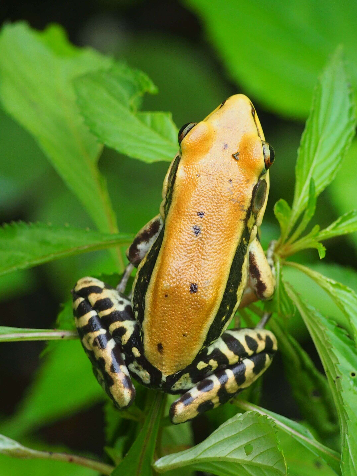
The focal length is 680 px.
**Question:** Kindly provide the distance between the spot at pixel 50,142 and the frog located at 191,274. Give it in m.
**Answer:** 0.059 metres

**Question:** How far off is the frog from whoever took this picture? Give it in m.
**Answer:** 0.140 metres

**Question:** How far off is the spot at pixel 50,142 from whoever took this picture? Give it in m.
**Answer:** 0.174 metres

**Question:** How far from the camera would you say the spot at pixel 242,344 is? Give it in m.
**Answer:** 0.146 metres

**Question:** Tell me the distance between the spot at pixel 242,344 and the spot at pixel 36,85. Give it in m.
**Answer:** 0.091 metres

**Question:** Give me the difference in range between the spot at pixel 36,85 and the spot at pixel 306,406, the first being farther. Give it in m.
**Answer:** 0.037 metres

